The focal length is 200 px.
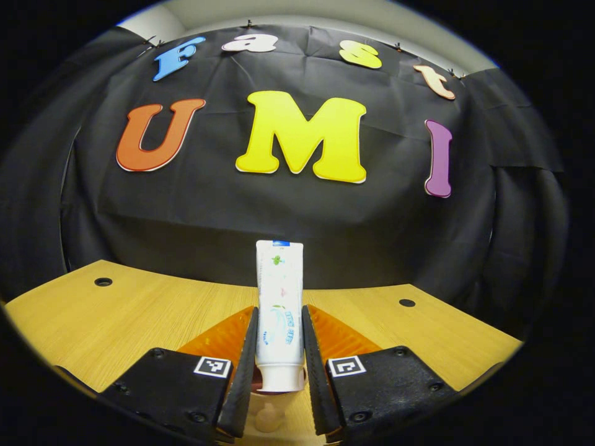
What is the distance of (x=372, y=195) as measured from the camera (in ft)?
1.578

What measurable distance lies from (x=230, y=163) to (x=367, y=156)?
0.351 metres

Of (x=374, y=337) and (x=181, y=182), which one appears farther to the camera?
(x=181, y=182)

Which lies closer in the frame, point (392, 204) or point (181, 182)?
point (181, 182)

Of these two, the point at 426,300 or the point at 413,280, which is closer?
the point at 426,300

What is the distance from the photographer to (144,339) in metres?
0.178

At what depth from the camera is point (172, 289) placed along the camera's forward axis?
1.199ft

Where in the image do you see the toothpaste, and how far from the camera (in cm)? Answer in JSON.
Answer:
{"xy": [279, 310], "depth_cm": 11.6}

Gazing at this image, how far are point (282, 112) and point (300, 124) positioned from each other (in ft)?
0.206

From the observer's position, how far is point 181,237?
0.426 m

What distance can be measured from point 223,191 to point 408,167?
516 mm

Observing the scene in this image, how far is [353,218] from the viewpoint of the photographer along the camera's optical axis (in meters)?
0.477

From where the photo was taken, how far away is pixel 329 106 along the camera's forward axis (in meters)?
0.463

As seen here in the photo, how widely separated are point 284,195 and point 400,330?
1.395ft

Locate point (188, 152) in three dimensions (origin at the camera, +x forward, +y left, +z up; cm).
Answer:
(42.4, 27.5, 21.1)

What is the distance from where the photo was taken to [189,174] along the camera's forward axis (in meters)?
0.425

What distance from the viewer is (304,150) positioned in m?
0.456

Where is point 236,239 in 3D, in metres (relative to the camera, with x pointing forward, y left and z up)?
(0.446, 0.143, -0.043)
